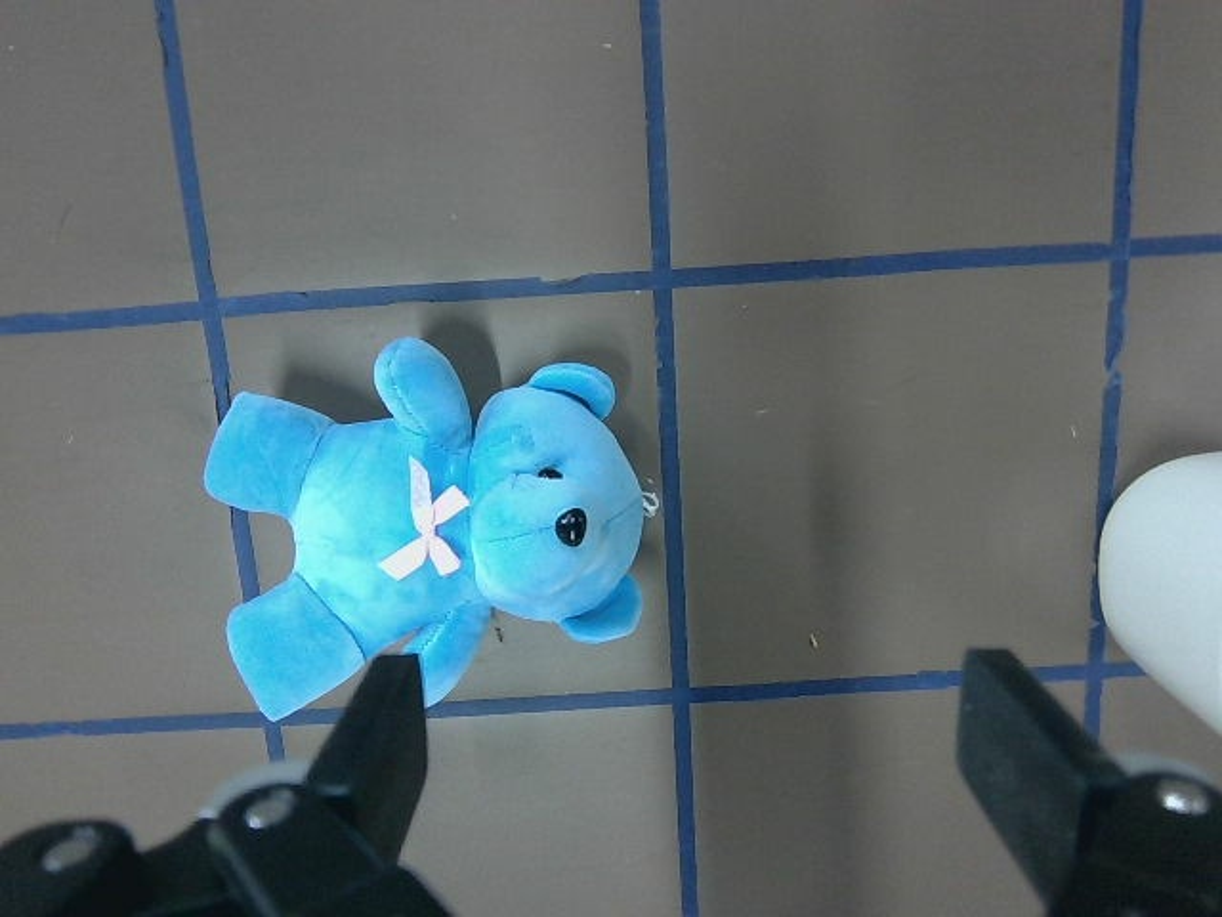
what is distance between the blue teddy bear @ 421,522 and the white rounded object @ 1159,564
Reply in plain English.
35.8 cm or so.
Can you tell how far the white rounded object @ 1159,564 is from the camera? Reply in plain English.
Its depth is about 43.1 cm.
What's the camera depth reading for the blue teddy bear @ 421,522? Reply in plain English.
41.9 cm, roughly.
